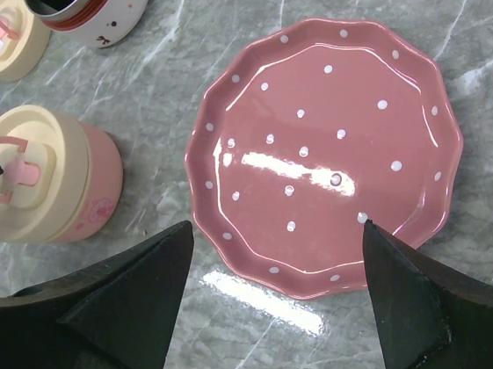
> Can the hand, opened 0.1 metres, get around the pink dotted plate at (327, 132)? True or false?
false
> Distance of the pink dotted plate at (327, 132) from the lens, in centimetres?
24.8 centimetres
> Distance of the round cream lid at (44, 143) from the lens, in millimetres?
274 millimetres
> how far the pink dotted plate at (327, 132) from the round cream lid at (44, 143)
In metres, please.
0.225 metres
